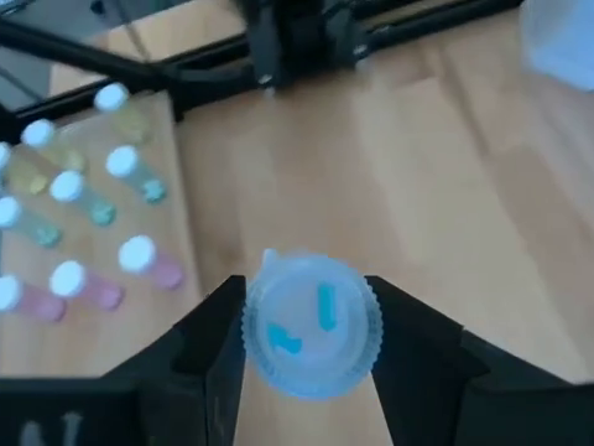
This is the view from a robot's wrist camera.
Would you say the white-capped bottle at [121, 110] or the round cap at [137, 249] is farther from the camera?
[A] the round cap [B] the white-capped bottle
[B] the white-capped bottle
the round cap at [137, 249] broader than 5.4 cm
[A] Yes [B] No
[B] No
